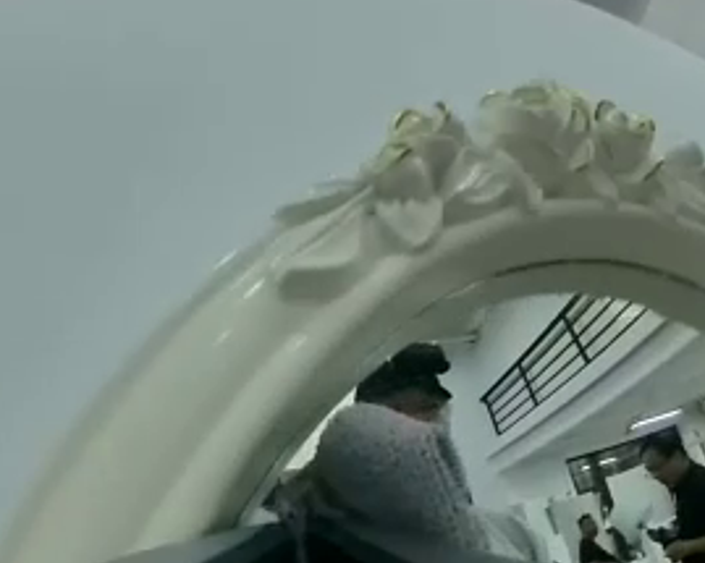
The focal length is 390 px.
Input: What's nearer the camera in this picture, the point at (242,506) or the point at (606,255)? Reply in plain English.
Output: Looks like the point at (242,506).
Input: Depth of the point at (237,519) from the viewer? Reply in plain English.
Output: It's about 82 mm away.
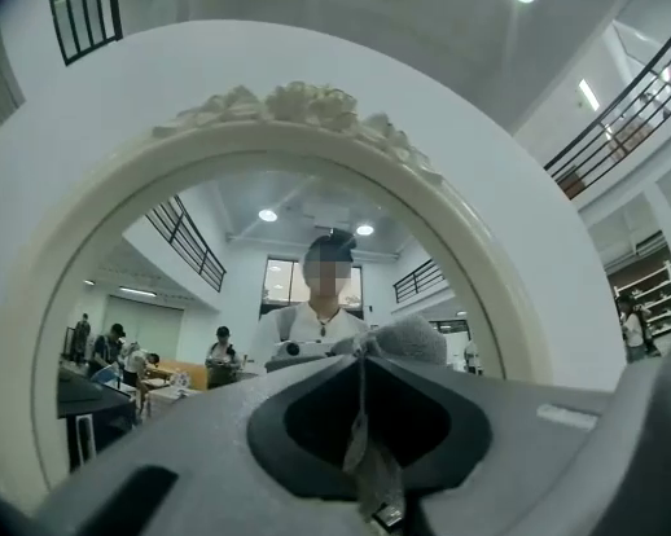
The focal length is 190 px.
Input: What's nearer the camera in this picture, the point at (481,216) or the cloth at pixel (408,337)? Reply in plain English.
Output: Looks like the cloth at pixel (408,337).
Input: Depth of the point at (391,315) from the viewer? Reply in plain English.
Output: It's about 6336 mm away.
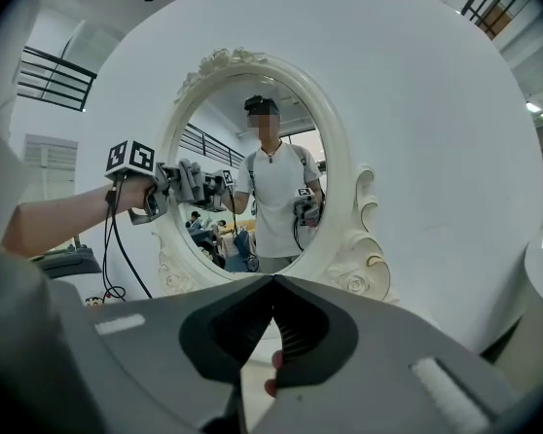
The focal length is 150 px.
Input: Depth of the point at (314,88) from the viewer? Reply in plain English.
Output: It's about 234 mm away.
